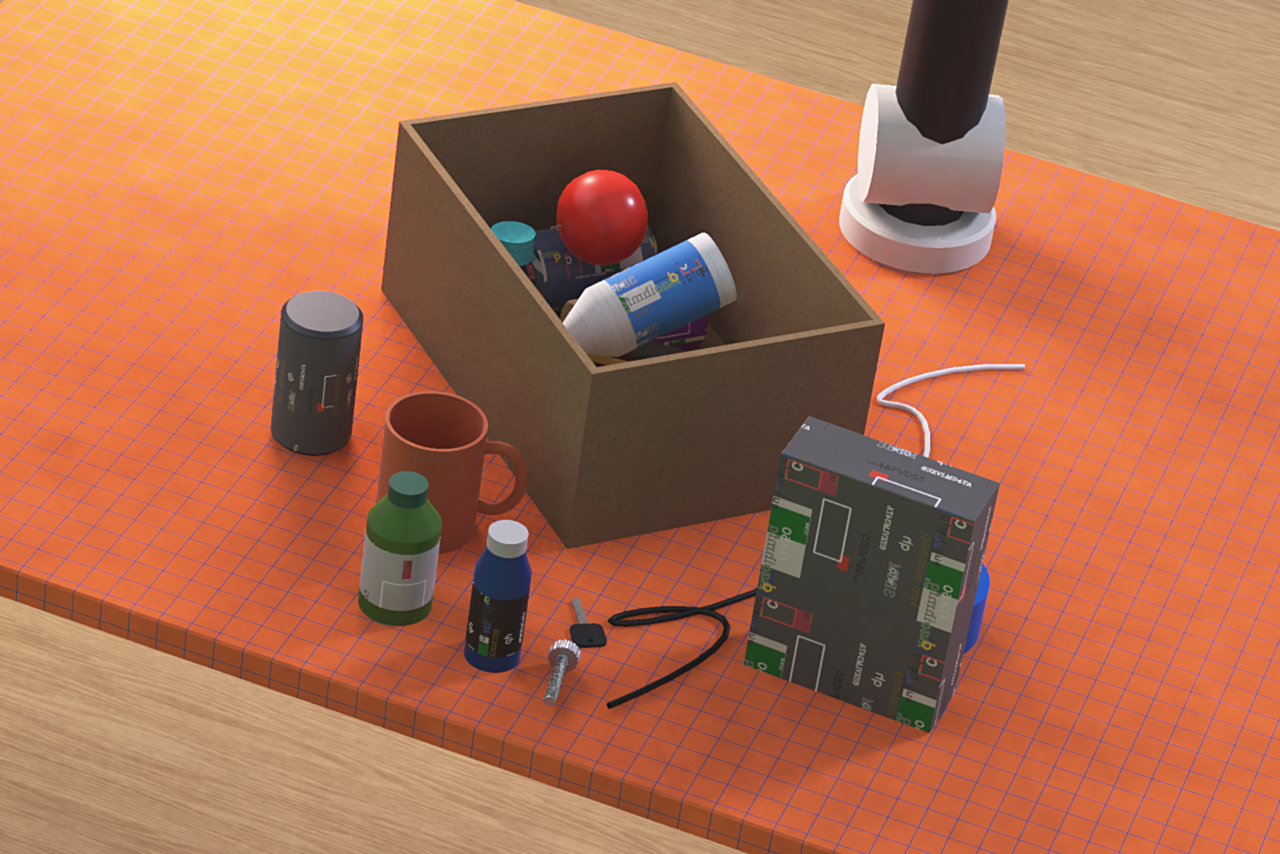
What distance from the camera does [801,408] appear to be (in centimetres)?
336.1

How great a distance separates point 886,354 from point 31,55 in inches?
33.37

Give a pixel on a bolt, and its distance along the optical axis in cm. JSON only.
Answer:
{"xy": [561, 663], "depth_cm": 319.1}

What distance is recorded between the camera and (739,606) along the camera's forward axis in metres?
3.303

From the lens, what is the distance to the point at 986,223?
12.294ft

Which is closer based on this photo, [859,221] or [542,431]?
[542,431]

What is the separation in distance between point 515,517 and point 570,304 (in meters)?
0.241

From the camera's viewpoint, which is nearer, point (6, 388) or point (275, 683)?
point (275, 683)

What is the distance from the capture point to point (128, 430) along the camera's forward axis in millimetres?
3392

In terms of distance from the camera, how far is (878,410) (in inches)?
139.70

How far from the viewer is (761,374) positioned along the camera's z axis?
10.891 feet

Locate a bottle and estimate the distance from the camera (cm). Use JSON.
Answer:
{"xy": [499, 600], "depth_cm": 315.7}

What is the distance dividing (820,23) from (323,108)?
221.0 cm

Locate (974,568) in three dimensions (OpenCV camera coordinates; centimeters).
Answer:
(25.1, 10.6, 314.9)

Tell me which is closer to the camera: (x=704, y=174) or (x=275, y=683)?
(x=275, y=683)

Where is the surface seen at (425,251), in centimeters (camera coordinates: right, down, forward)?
(-17.9, -14.6, 350.0)

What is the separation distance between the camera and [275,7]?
3.970 meters

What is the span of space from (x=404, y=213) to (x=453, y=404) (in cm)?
27.1

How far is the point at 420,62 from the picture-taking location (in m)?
3.921
